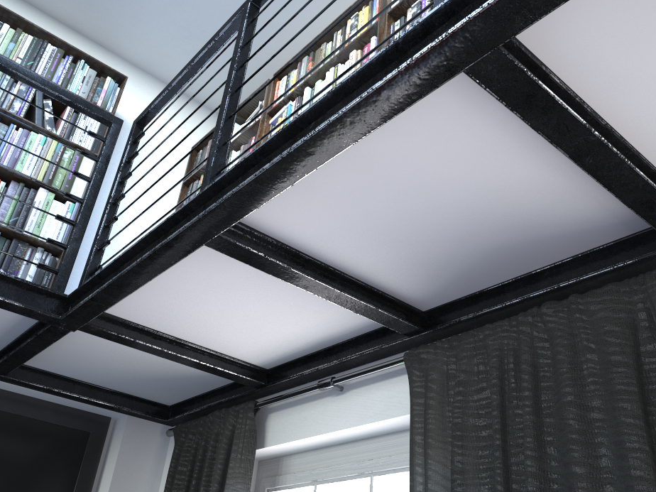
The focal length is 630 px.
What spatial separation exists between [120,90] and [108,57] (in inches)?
20.0

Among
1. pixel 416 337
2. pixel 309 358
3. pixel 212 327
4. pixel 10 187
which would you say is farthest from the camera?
pixel 10 187

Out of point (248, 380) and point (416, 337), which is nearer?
point (416, 337)

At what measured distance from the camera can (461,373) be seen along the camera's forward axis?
182 centimetres

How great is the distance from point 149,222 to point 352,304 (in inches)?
82.4

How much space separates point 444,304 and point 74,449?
2091 millimetres

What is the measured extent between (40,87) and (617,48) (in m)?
2.18

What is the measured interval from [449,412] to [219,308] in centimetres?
86

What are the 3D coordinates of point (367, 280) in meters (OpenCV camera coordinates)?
(0.12, 0.10, 1.94)

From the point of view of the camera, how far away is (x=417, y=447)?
1870mm

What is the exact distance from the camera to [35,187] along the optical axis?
3.05 m

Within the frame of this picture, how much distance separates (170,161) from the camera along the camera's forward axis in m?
3.93

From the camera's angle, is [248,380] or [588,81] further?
[248,380]

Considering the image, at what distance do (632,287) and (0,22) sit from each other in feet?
10.5

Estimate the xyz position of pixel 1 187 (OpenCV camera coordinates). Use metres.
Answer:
(-1.51, -0.27, 2.93)

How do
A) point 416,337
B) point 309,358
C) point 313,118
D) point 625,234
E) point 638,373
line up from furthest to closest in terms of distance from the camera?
point 309,358, point 416,337, point 625,234, point 638,373, point 313,118

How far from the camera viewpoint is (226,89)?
187cm

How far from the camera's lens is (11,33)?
10.5 ft

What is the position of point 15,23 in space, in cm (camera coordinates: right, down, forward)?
(-164, -117, 329)

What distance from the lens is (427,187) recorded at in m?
1.50

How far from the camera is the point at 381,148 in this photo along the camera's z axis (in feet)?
4.58

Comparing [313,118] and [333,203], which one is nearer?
[313,118]

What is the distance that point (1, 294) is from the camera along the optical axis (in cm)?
213
